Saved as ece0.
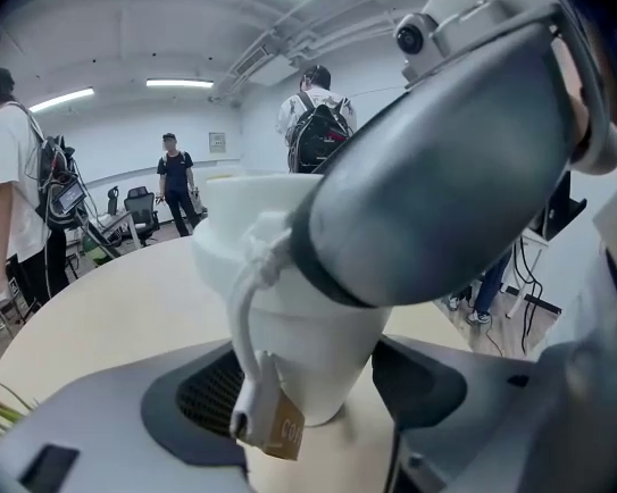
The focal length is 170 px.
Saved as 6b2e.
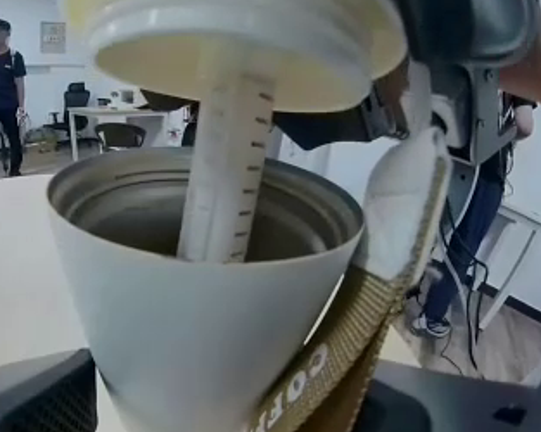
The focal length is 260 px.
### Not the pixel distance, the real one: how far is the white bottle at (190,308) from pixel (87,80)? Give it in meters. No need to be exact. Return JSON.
{"answer_m": 5.2}

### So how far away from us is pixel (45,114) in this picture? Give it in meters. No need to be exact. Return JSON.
{"answer_m": 3.1}

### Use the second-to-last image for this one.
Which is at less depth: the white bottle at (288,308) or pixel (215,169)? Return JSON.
{"answer": "white bottle at (288,308)"}

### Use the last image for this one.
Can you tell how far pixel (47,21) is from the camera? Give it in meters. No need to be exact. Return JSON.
{"answer_m": 2.6}

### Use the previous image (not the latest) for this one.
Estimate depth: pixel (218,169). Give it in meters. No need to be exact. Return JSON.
{"answer_m": 4.0}

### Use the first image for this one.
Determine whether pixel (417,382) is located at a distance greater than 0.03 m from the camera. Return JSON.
{"answer": true}

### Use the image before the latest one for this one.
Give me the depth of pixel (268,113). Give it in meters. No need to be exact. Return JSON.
{"answer_m": 3.2}

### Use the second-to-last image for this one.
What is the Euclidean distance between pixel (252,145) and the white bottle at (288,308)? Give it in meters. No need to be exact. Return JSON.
{"answer_m": 4.9}

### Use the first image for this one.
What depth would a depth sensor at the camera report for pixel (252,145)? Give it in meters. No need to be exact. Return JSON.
{"answer_m": 3.9}

